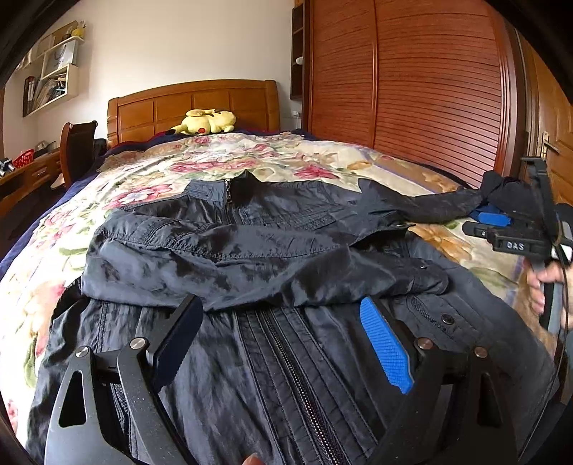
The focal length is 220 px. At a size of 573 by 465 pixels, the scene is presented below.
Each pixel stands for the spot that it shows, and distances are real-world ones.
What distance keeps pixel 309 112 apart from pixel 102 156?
5.075 feet

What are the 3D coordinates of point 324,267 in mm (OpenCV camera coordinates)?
(48, 27, 239)

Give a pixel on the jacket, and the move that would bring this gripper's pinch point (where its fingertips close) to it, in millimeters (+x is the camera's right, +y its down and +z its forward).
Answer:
(271, 258), offset (-12, -14, 155)

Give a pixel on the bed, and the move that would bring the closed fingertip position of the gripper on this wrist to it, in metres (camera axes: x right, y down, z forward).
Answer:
(150, 167), offset (-0.590, -0.371, 0.705)

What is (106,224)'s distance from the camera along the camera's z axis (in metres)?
0.286

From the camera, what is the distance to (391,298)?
0.219 m

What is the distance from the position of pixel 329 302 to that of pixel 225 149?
113.1 centimetres

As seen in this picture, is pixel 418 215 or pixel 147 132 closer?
pixel 418 215

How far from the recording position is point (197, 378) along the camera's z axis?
139mm

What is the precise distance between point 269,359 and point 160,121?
1758 mm

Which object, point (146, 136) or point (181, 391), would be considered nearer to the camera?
point (181, 391)

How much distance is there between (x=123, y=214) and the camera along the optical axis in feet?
1.015

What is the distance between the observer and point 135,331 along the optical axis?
0.171 meters

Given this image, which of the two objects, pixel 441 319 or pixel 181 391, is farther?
pixel 441 319

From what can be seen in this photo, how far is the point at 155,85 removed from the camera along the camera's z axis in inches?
46.65

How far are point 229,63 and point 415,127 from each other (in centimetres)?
150.5

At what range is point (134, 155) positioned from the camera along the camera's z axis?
3.582 feet

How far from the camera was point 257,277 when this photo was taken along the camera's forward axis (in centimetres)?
25.0

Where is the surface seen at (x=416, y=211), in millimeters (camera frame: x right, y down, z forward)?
(270, -62, 381)
